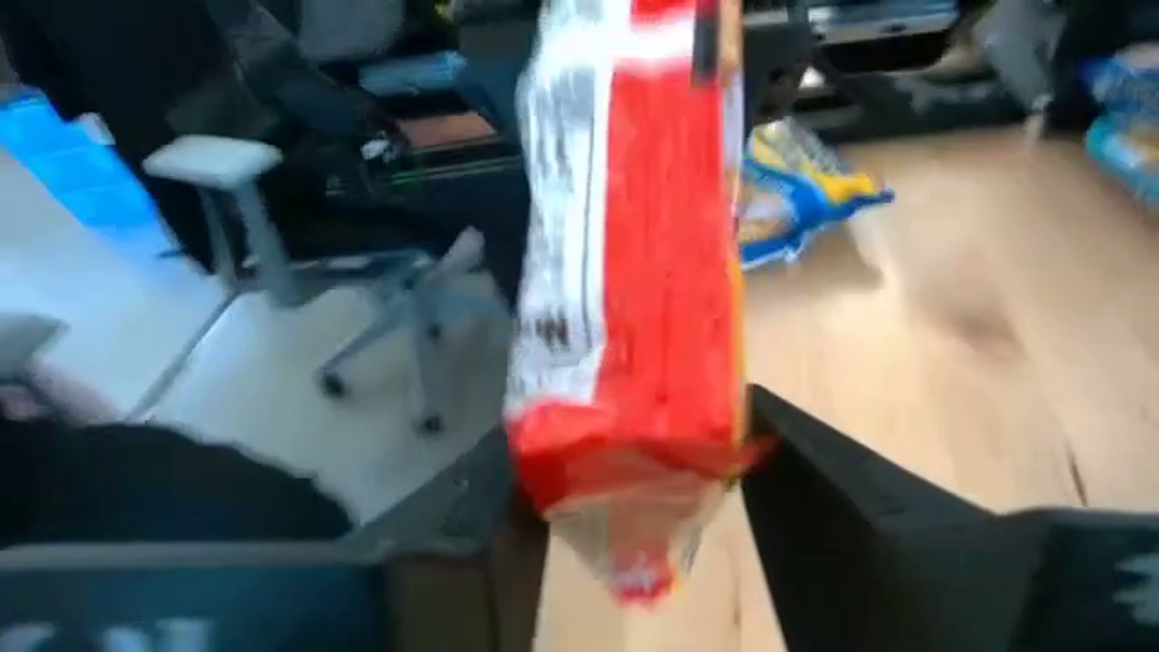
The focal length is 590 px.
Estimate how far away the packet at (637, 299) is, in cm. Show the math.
Real size ~ 2.9 cm
Edges: (519, 303), (738, 297)
Size in the image = sqrt((738 - 519)**2 + (303 - 297)**2) = 219 px
Distance from the camera = focal length * real size / size in the image = 590 * 2.9 / 219 = 7.8 cm
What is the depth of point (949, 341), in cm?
30.6
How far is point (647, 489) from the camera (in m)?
0.079
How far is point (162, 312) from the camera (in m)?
2.106
